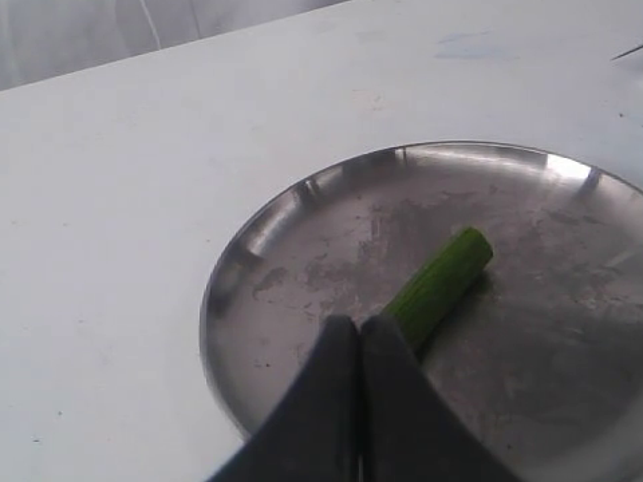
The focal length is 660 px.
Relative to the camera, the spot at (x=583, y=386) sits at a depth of 28.8 cm.
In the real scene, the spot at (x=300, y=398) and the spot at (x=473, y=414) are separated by 21.5 cm, point to point.
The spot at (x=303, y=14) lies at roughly 72.0 cm from the camera.
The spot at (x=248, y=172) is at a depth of 46.9 cm.
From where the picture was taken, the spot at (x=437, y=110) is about 50.2 cm away.
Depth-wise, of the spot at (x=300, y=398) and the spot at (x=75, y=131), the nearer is the spot at (x=300, y=398).
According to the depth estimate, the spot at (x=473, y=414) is 28.6 cm from the camera.
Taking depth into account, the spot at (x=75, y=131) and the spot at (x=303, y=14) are 29.2 cm apart.
